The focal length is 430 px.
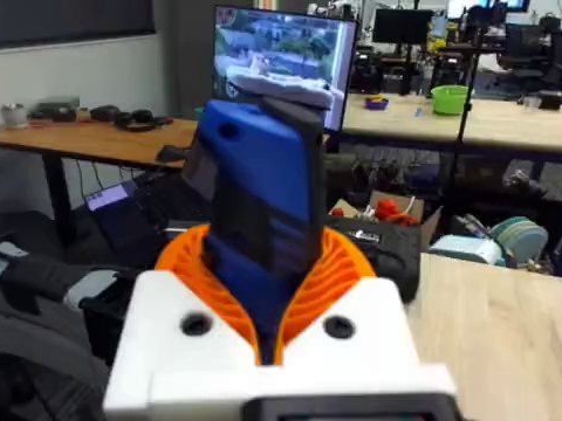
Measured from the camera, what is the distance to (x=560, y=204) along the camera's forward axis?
197.7 cm

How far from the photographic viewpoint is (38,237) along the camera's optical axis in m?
1.62

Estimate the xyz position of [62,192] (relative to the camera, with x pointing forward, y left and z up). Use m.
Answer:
(2.427, 1.277, 0.106)

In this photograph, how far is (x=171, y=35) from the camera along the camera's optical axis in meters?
3.39

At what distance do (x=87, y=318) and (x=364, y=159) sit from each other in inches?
119.20

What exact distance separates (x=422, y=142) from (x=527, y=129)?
536 mm

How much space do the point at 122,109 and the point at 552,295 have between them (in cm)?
289.7

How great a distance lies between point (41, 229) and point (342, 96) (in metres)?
1.29

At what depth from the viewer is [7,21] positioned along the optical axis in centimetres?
213.0

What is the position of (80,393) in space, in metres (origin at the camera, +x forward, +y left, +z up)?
(1.636, 0.785, -0.718)

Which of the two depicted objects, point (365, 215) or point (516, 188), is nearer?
point (365, 215)

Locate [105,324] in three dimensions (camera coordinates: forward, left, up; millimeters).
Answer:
(371, 155, -101)

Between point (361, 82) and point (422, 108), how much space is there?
47.4cm

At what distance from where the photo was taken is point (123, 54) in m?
2.94

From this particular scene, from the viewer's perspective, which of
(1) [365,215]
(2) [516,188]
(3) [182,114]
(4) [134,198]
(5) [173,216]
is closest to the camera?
(5) [173,216]

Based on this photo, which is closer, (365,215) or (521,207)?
(365,215)

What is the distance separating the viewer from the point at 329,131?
4.921 ft

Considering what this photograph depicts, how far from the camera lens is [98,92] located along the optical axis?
9.115 feet

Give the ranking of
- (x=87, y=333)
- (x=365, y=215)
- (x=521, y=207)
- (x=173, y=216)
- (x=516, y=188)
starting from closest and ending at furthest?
(x=87, y=333) → (x=173, y=216) → (x=365, y=215) → (x=521, y=207) → (x=516, y=188)

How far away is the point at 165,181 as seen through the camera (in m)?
1.16

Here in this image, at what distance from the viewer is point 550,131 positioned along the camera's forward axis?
2.11 meters

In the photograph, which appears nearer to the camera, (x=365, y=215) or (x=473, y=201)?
(x=365, y=215)

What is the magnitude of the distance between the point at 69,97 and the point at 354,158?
72.22 inches
